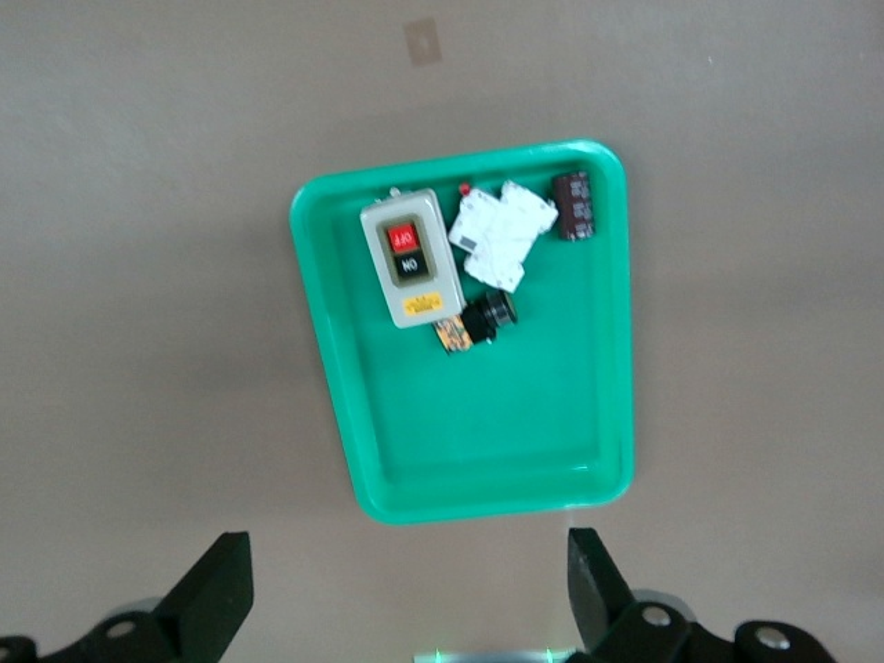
[request] Is the green tray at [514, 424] located at the right of the gripper, in this picture?
[reply] yes
[request] How far into the scene is the green tray, counting from the camera? Reply in plain English.
[reply] Looks like 513 mm.
